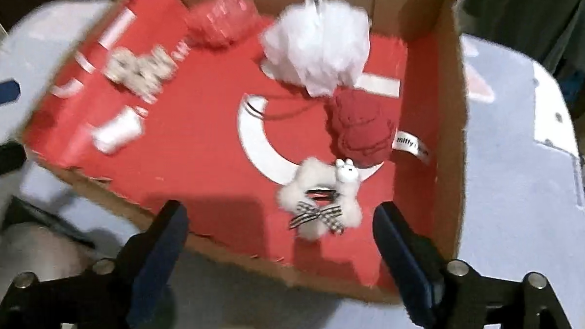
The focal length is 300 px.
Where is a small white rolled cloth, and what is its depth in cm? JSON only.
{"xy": [117, 130], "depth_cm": 25.0}
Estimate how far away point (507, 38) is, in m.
0.728
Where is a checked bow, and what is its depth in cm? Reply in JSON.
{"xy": [329, 213], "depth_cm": 19.8}
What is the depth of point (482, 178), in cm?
21.4
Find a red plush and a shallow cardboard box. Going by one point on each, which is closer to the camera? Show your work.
Red plush: at (362, 125), depth ≈ 21.7 cm
Shallow cardboard box: at (453, 118), depth ≈ 18.0 cm
Depths: 18.0 < 21.7
Answer: shallow cardboard box
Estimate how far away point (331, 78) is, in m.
0.249
